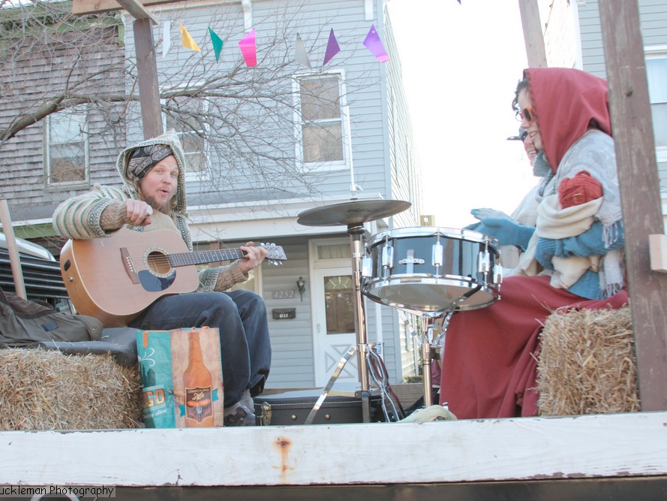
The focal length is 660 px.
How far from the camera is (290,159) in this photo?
7680mm

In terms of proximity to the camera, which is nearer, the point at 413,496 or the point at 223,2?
the point at 413,496

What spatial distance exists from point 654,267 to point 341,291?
8959mm

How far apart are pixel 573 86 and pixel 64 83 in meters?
7.21

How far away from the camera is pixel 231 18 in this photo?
9413mm

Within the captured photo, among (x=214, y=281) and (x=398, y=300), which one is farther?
(x=214, y=281)

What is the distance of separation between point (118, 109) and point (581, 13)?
669 centimetres

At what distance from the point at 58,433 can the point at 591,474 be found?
1.29 metres

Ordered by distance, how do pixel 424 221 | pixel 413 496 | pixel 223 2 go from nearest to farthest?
1. pixel 413 496
2. pixel 223 2
3. pixel 424 221

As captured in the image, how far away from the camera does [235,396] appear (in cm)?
268

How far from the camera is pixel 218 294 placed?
2685 millimetres

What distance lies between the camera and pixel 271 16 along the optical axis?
8978mm

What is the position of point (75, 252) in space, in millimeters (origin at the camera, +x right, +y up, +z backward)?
(-1045, -6, -2636)

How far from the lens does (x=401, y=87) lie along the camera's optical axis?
14647 millimetres

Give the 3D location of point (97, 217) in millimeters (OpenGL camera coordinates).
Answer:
(-930, 130, -2572)

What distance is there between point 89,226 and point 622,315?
1933mm

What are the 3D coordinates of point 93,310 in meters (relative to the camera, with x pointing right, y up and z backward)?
(-0.98, -0.24, -2.66)

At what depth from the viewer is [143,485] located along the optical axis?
1.61 meters

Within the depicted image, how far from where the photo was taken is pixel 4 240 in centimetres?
405

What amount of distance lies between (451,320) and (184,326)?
1.07 meters

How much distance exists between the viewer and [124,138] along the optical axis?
24.7ft

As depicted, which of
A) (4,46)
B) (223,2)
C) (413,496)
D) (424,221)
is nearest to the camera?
(413,496)
